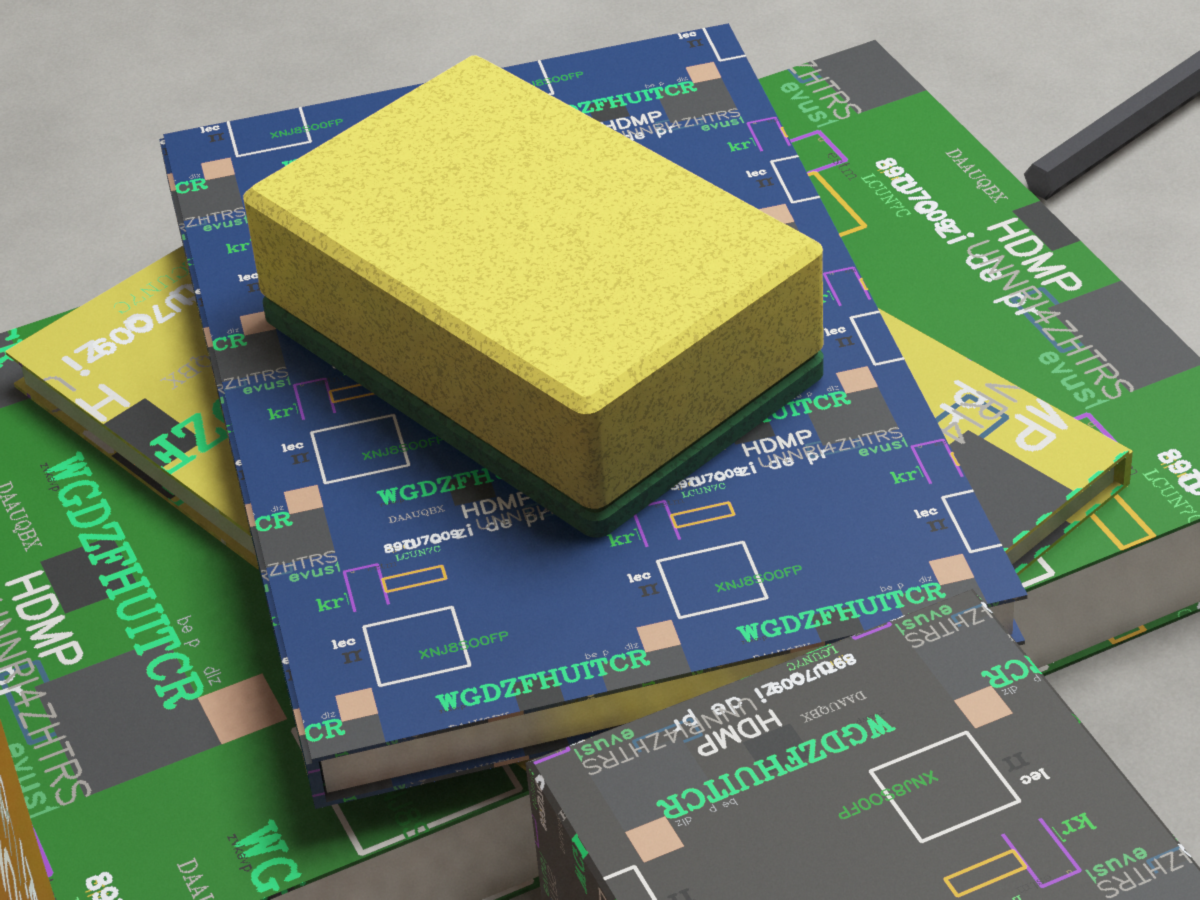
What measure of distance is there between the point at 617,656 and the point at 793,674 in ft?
0.254

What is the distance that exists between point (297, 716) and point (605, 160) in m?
0.122

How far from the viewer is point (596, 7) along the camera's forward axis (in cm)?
69.8

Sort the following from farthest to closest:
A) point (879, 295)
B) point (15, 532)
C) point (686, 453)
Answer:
point (879, 295) → point (15, 532) → point (686, 453)

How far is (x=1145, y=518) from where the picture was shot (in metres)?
0.518

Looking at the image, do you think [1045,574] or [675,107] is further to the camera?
[675,107]

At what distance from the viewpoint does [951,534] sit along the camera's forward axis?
487 millimetres

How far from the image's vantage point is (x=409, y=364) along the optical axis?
19.93 inches

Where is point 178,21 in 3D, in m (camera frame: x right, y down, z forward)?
(-0.105, -0.107, 0.705)

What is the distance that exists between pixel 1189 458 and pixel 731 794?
0.179 metres

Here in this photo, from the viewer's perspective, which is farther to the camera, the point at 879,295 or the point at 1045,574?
the point at 879,295

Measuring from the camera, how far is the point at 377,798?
0.479 meters

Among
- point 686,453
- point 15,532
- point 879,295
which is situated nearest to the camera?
point 686,453

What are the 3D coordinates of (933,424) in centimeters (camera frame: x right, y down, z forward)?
(6.0, -0.5, 50.8)

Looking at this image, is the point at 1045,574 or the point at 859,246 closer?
the point at 1045,574

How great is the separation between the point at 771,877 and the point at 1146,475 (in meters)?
0.182

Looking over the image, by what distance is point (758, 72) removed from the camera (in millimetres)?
674

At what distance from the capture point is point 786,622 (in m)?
0.474

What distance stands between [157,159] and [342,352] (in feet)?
0.516

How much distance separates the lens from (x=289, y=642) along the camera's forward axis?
47.8cm

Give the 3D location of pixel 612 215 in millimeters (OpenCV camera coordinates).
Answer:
(2, -42, 507)

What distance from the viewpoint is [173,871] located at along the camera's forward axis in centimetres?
47.0

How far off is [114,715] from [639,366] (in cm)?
11.2
